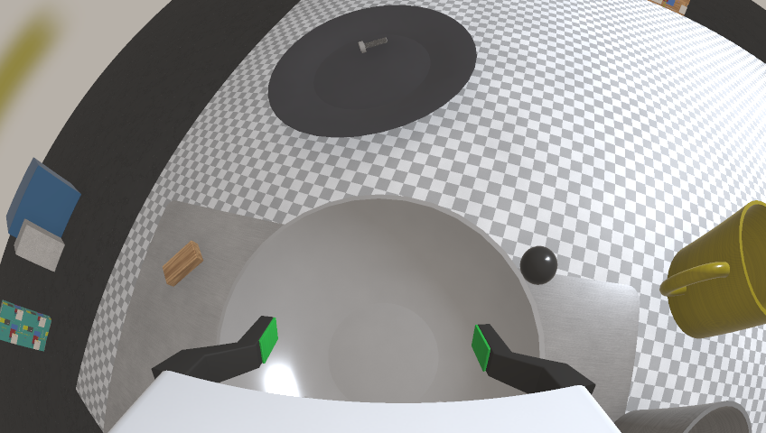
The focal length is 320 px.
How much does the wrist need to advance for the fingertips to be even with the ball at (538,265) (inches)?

2.5 in

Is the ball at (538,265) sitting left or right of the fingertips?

right

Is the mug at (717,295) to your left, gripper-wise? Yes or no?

no

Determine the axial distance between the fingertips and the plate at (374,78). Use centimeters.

23.3 cm

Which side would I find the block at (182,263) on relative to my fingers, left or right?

left

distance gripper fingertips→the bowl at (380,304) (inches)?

3.8 in

